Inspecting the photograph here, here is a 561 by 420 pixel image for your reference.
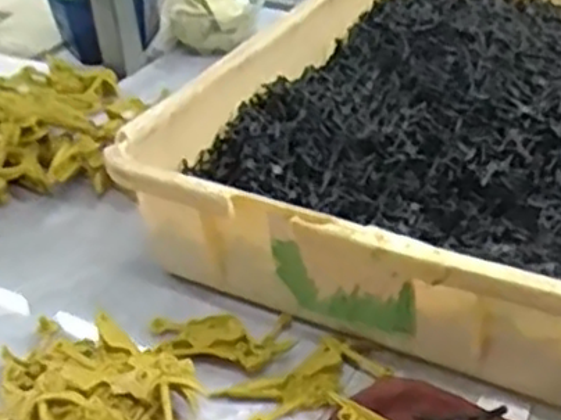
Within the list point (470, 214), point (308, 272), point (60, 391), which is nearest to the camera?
point (60, 391)

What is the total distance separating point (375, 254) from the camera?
0.471 m

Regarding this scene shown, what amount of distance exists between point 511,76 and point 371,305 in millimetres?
252

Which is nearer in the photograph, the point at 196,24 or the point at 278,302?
the point at 278,302

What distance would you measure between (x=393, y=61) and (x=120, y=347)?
0.342m

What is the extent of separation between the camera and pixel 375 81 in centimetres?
69.8

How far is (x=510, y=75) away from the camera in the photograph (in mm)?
670

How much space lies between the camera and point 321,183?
2.002 ft

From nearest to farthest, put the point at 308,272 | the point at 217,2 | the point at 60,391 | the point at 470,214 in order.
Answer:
the point at 60,391 < the point at 308,272 < the point at 470,214 < the point at 217,2

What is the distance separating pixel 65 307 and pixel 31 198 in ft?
0.441

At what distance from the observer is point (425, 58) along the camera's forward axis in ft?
2.325

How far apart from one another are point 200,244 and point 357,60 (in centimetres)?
25.6

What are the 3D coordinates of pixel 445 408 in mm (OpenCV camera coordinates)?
(91, 110, 472)

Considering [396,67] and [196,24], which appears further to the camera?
[196,24]

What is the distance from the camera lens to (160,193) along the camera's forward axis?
551 mm

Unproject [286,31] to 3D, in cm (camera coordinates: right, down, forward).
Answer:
(0.5, -14.5, 72.1)

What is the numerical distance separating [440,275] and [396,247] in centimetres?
3.2

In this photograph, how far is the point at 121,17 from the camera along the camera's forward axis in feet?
2.858

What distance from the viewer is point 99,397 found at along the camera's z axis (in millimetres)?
486

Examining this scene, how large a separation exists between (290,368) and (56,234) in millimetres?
250

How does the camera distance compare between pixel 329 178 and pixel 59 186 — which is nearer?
pixel 329 178

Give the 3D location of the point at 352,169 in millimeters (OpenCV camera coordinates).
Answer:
(50, -28, 615)

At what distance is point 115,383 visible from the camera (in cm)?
49.2
